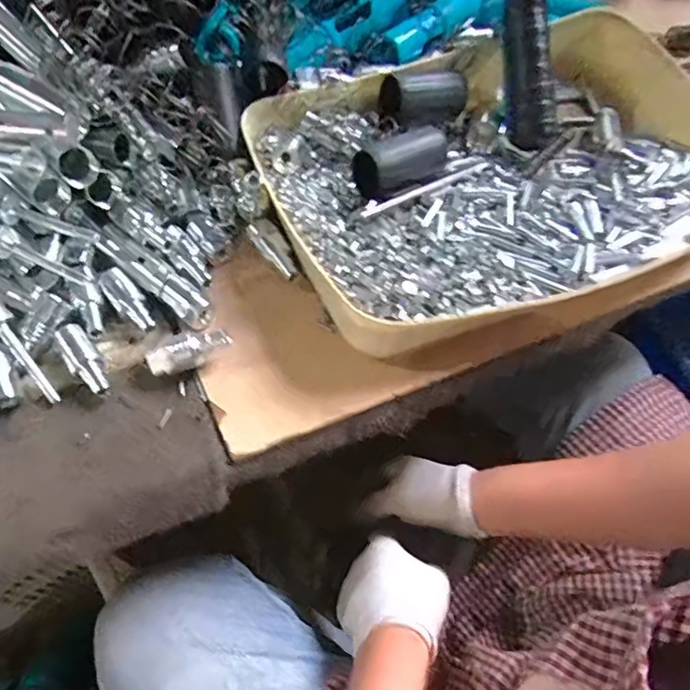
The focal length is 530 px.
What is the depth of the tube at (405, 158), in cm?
36.0
